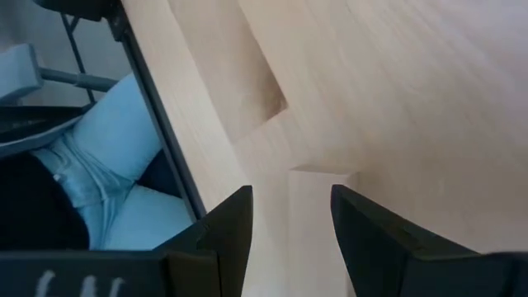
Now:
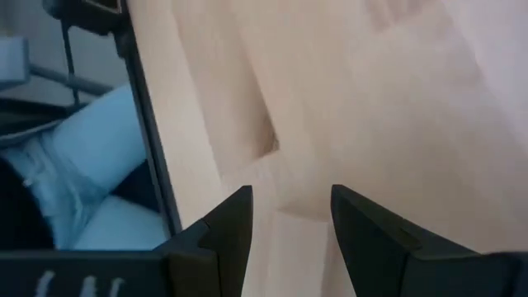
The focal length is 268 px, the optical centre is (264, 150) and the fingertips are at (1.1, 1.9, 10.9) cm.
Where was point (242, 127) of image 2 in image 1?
[247, 90]
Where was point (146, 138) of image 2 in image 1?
[157, 124]
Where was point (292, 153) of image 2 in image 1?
[301, 109]
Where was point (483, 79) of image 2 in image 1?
out of view
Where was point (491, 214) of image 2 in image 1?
out of view
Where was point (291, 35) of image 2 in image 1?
out of view
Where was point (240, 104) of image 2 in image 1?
[242, 67]
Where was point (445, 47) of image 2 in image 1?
out of view
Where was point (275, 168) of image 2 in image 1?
[285, 127]
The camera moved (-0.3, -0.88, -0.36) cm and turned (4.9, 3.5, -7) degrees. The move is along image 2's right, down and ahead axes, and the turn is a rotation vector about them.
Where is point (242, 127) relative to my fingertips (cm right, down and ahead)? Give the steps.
Same point in image 1: (247, 90)
Lens distortion: small
Without the rotation = (247, 90) rotated by (-4.9, -3.5, 7) degrees = (237, 111)
Disparity in y = 111 - 127 = -16 px
Pixels from centre = 111 - 150 = -39 px
Depth = (focal length * move down - pixels from centre * move ahead) / disparity = (268 * (-0.88) - (-39) * (-0.36)) / (-16) = (-235.84 - 14.04) / (-16) = -249.88 / (-16) = 15.6 cm
Right of the camera = (x - centre x) * depth / focal length = (242 - 264) * 15.6 / 268 = -1.3 cm
Down from the camera = (y - centre y) * depth / focal length = (127 - 150) * 15.6 / 268 = -1.3 cm
Offset = (right, down, depth) - fingertips = (-1.3, -1.3, 15.6) - (1.1, 1.9, 10.9) = (-2.4, -3.2, 4.7) cm
Between the fingers? no
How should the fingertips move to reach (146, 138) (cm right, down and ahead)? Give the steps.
Same point in image 1: (157, 124)
Lens distortion: small
Without the rotation = (157, 124) rotated by (-4.9, -3.5, 7) degrees = (141, 132)
Disparity in y = 132 - 138 = -6 px, too small to triangulate
Depth ~ 20.6 cm
Right of the camera = (x - centre x) * depth / focal length = (146 - 264) * 20.6 / 268 = -9.1 cm
Down from the camera = (y - centre y) * depth / focal length = (138 - 150) * 20.6 / 268 = -0.9 cm
Offset = (right, down, depth) - fingertips = (-9.1, -0.9, 20.6) - (1.1, 1.9, 10.9) = (-10.2, -2.8, 9.7) cm
Between the fingers? no
